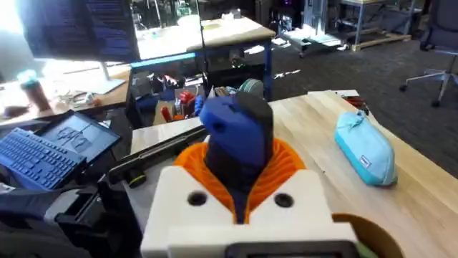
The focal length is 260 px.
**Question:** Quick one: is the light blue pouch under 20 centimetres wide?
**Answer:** yep

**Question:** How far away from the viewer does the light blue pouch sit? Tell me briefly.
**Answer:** About 63.9 centimetres.

